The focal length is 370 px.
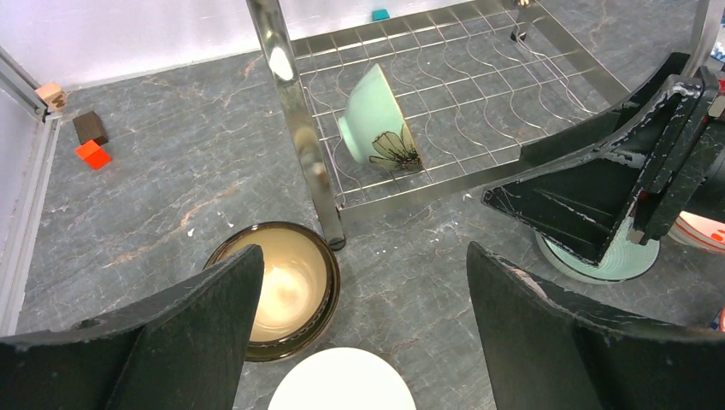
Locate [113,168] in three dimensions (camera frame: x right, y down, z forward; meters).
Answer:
(-0.342, -0.050, 0.491)

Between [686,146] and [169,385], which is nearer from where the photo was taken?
[169,385]

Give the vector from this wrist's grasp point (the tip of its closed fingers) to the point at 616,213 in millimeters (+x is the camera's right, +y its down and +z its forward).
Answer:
(136, -15, 48)

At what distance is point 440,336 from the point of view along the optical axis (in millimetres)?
361

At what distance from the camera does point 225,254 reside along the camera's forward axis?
0.342 m

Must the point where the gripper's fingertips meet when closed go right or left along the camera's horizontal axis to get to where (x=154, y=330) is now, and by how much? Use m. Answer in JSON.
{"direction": "left", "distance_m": 0.041}

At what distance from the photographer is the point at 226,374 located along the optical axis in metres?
0.109

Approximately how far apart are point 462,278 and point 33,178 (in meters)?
0.577

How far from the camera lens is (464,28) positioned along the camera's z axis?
61.6 cm

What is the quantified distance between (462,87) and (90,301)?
53.9cm

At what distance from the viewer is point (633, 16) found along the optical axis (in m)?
0.614

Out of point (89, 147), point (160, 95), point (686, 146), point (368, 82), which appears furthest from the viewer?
point (160, 95)

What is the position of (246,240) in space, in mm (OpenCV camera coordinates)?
(-115, 32, 349)

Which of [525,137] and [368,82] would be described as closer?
[368,82]

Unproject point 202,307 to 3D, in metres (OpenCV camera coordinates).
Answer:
(-0.042, 0.026, 0.093)

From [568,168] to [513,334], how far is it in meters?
0.137

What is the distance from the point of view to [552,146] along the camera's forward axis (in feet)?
0.949

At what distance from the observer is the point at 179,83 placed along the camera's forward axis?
1.889ft

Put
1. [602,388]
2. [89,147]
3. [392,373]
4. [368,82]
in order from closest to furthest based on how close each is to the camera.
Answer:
[602,388] → [392,373] → [368,82] → [89,147]

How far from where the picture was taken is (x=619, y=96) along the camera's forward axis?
482 mm

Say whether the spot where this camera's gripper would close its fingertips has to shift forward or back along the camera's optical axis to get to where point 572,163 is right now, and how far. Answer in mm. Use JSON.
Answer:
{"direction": "forward", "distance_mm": 49}

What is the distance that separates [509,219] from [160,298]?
396mm

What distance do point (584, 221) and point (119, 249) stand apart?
0.469 m

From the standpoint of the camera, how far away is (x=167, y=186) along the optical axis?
1.546 ft

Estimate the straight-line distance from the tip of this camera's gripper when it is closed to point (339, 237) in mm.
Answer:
256

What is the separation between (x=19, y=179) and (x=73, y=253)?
0.190m

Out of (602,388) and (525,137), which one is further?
(525,137)
